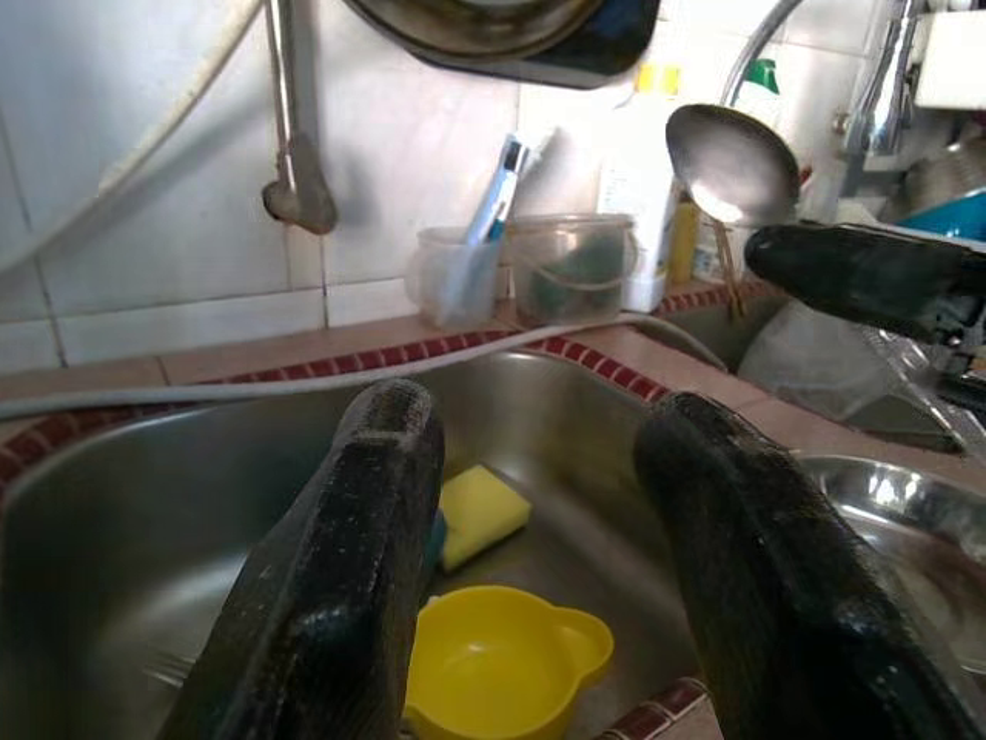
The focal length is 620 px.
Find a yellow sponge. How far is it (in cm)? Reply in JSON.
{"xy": [484, 509], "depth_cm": 51.5}
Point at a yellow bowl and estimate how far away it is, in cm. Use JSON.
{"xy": [504, 659], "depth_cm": 37.0}
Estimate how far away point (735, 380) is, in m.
0.482
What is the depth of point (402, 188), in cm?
52.2
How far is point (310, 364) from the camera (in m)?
0.459
